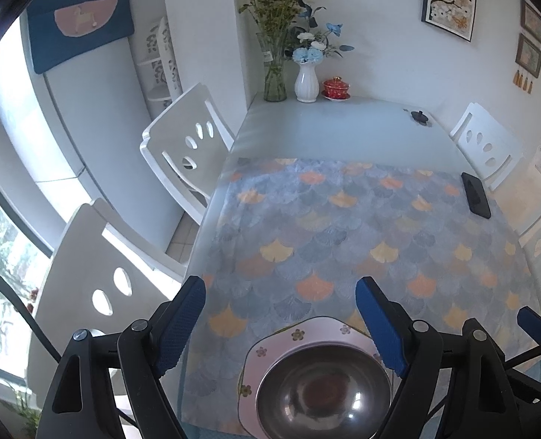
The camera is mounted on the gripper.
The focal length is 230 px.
Assess if pixel column 95, row 254 is at a larger distance from the camera than pixel column 201, row 142. Write 1 for yes and 0 for no.
=> 0
Tell me: pixel column 228, row 346 or pixel column 381, row 138, which is nearer the camera?
=> pixel column 228, row 346
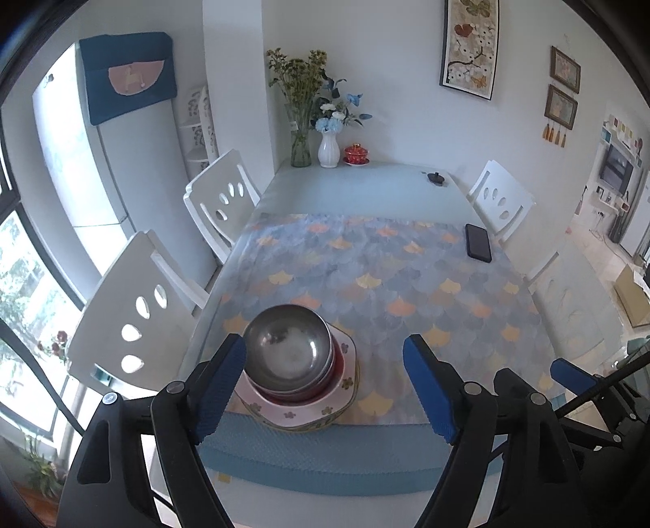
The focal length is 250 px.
Assess if pixel column 137, row 330 is at a larger distance from the camera than pixel column 345, row 385. Write 1 for yes and 0 for no.
=> 1
Tell me: pixel column 273, row 205 or pixel column 144, row 249, which is nearer the camera?
=> pixel column 144, row 249
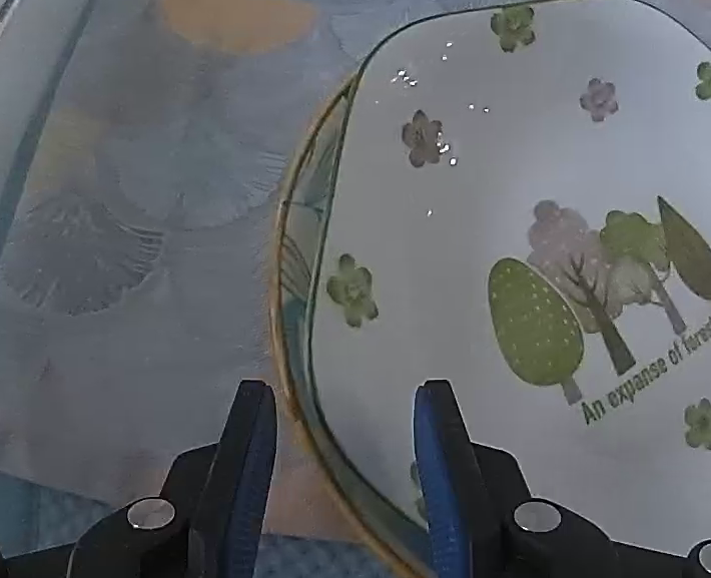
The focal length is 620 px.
Assess if pixel column 435, row 476 is at a larger distance from the camera than pixel column 576, row 153. Write 1 for yes and 0 for no.
=> 0
Tell me: pixel column 225, row 35 or pixel column 379, row 483, which is nearer the camera?
=> pixel column 379, row 483
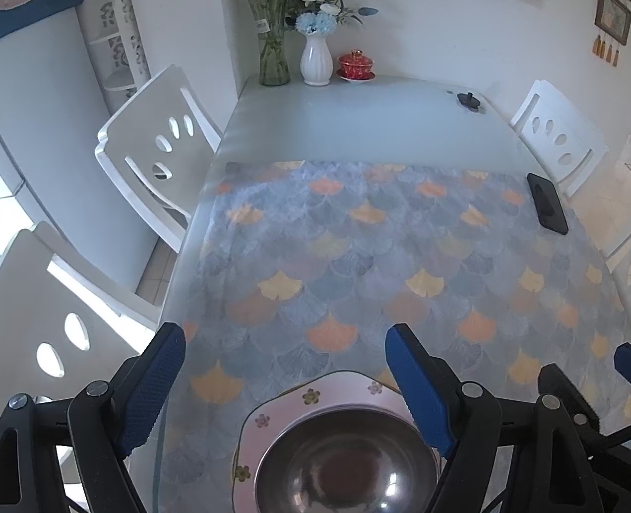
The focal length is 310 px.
Assess if pixel column 309, row 369 is at a larger distance from the camera than pixel column 146, row 257. Write 1 for yes and 0 for no.
=> 0
Tell me: pixel column 529, row 197 or pixel column 323, row 461, which is nearer the camera?
=> pixel column 323, row 461
